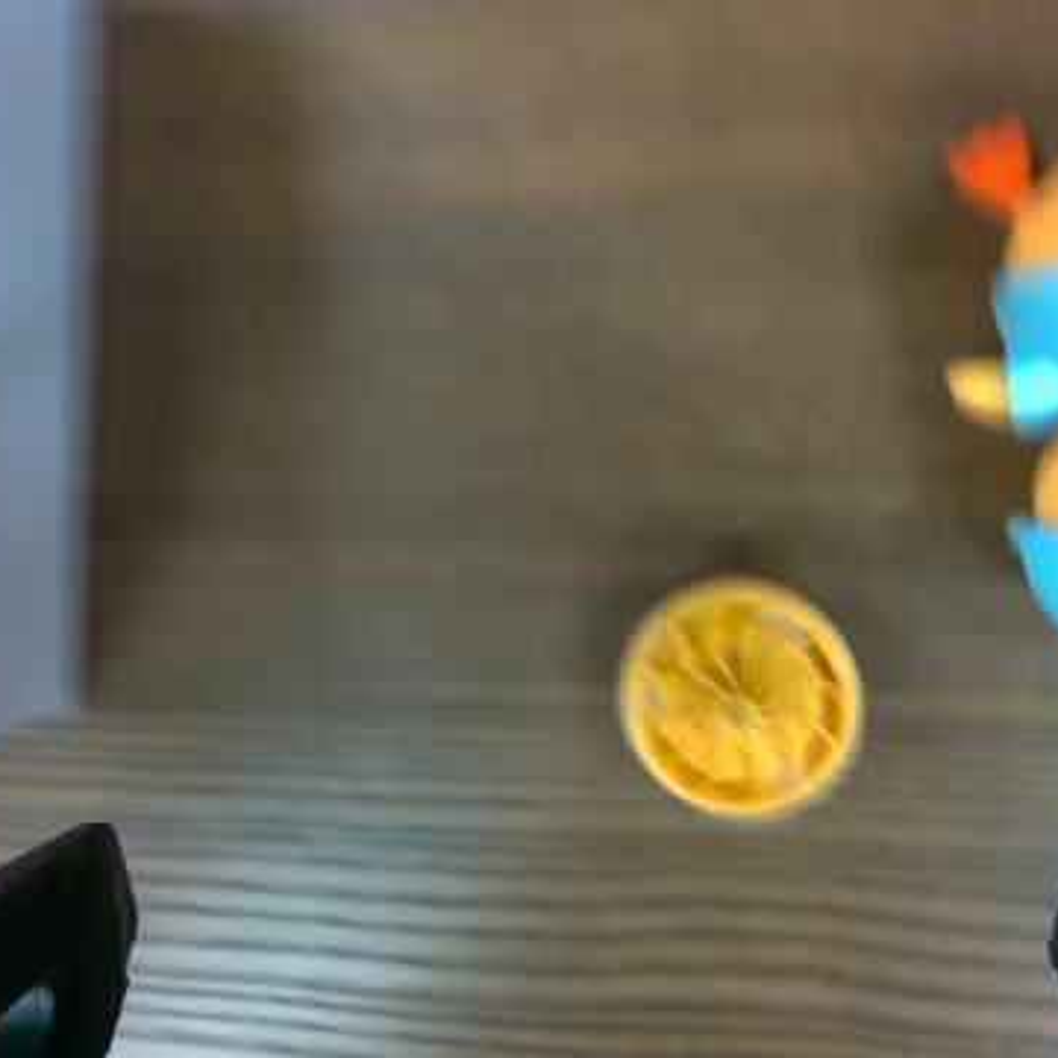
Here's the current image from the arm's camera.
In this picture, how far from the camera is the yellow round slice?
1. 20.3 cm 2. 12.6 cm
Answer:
1. 20.3 cm
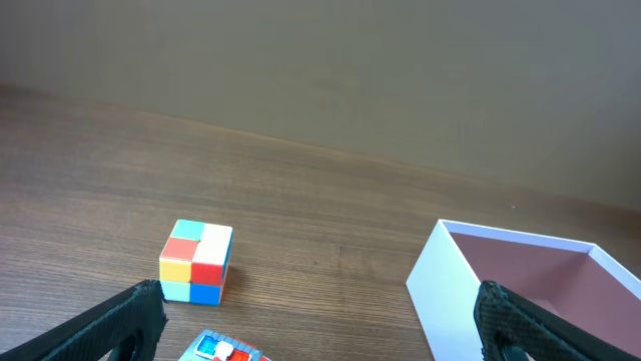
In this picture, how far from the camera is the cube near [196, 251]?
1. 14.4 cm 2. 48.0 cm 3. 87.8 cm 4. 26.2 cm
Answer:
4. 26.2 cm
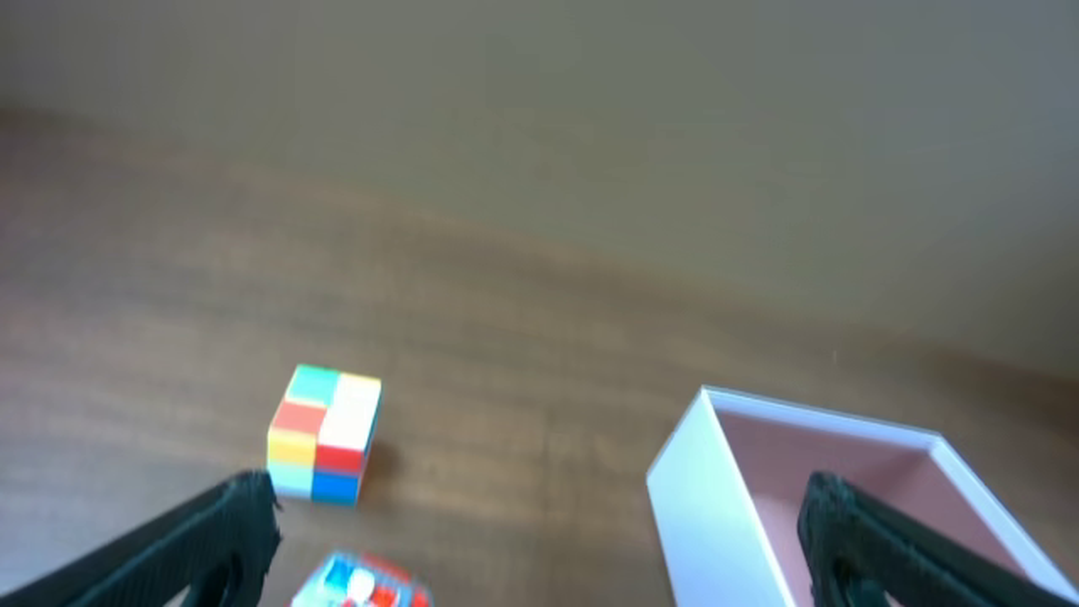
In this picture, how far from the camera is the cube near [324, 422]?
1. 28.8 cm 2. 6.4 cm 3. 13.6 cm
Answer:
1. 28.8 cm
